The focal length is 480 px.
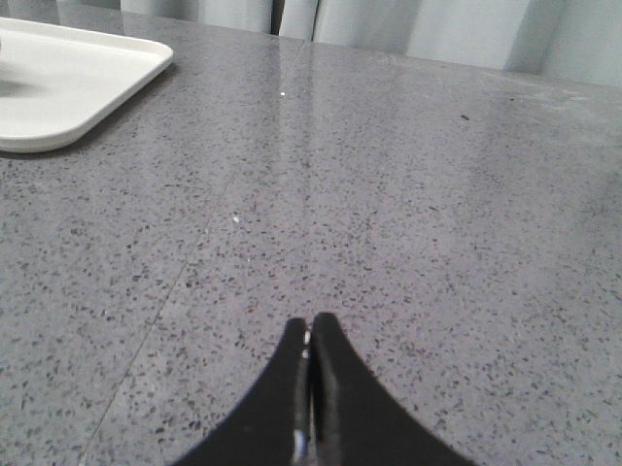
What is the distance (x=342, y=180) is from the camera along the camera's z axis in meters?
0.301

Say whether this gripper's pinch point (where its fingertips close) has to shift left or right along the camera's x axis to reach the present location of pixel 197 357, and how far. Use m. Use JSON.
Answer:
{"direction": "left", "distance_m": 0.043}

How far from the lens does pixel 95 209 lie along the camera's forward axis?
0.796ft

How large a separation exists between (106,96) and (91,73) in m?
0.054

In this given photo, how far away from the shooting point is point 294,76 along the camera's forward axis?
18.28 inches

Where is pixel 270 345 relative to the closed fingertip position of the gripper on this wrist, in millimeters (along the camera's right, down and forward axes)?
(-17, 15, 67)

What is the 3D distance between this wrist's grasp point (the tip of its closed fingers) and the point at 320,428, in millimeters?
21

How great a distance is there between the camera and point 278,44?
1.822 feet

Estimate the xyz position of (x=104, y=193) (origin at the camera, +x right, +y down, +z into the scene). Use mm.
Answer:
(-108, -15, 255)

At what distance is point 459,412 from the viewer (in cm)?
17.0

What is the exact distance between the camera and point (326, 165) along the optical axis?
315 mm

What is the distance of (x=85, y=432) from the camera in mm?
147

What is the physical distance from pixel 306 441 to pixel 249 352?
113 millimetres

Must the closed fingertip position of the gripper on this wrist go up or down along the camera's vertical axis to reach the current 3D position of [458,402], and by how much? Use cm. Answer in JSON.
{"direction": "down", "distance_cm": 3.3}

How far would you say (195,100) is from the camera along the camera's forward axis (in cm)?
38.0

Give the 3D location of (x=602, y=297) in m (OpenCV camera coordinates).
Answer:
(0.143, 0.037, 0.234)

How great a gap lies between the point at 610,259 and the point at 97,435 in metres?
0.261

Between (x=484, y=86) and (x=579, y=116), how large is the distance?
0.317ft

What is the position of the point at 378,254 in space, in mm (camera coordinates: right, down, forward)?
(35, 17, 240)

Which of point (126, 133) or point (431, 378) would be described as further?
point (126, 133)

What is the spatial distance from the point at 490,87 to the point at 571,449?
42.4cm

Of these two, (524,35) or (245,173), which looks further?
(524,35)

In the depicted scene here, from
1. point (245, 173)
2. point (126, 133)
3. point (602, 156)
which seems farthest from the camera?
point (602, 156)

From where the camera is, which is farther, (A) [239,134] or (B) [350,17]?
(B) [350,17]

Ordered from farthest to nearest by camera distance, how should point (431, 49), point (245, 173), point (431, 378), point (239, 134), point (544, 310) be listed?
1. point (431, 49)
2. point (239, 134)
3. point (245, 173)
4. point (544, 310)
5. point (431, 378)

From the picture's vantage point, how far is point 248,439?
0.068 m

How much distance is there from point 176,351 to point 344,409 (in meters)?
0.116
